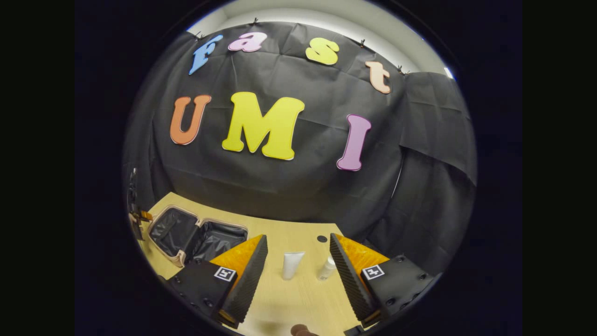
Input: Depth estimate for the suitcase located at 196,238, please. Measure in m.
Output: 0.439 m.
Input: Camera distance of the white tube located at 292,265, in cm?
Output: 38.1 cm.
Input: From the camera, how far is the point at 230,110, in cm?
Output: 59.1 cm.
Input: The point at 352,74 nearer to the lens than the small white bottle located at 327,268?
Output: Nope.
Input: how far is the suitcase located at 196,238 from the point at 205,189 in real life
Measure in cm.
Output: 34.8 cm.
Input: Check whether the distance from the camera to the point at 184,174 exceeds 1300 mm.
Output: Nope.
